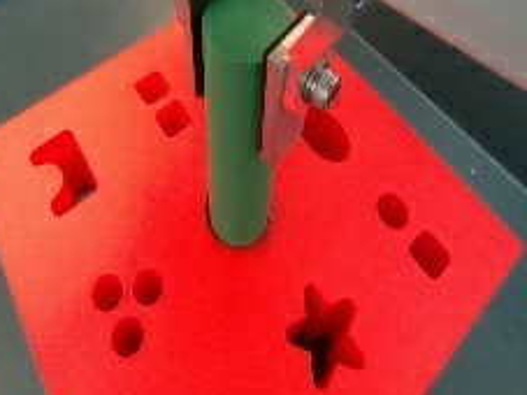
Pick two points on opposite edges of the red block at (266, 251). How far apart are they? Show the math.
Actual size ≈ 23.2 cm
Edges: (44, 380), (435, 153)
Apparent size = sqrt((435 - 44)^2 + (380 - 153)^2) = 452 px
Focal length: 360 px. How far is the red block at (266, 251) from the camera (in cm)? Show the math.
Distance = focal length * actual size / apparent size = 360 * 23.2 / 452 = 18.5 cm
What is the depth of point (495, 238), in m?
0.197
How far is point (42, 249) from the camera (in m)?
0.186
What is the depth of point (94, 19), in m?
0.326
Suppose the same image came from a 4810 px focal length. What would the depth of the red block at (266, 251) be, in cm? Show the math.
Distance = focal length * actual size / apparent size = 4810 * 23.2 / 452 = 246.9 cm
